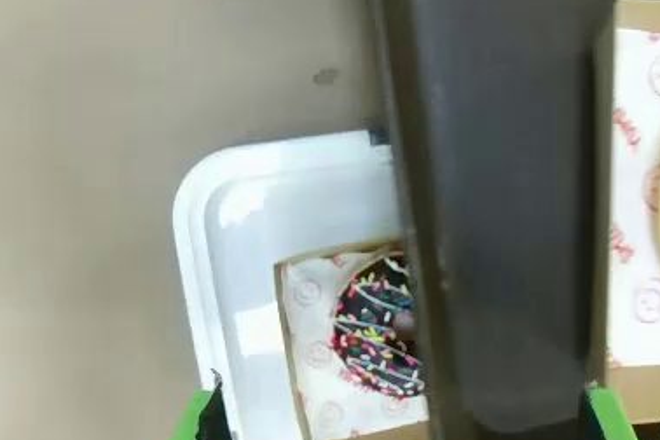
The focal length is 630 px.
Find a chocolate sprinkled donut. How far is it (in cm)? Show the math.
Pixel: (379, 358)
Edge pixels: (363, 267), (383, 393)
Span in the image = sqrt((383 - 363)**2 + (393 - 267)**2) = 128 px
Physical span ~ 8.1 cm
Distance from the camera = focal length * physical span / span in the image = 630 * 8.1 / 128 = 39.9 cm
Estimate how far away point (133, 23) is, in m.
0.38
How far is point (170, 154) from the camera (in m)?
0.39
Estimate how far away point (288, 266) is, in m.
0.39
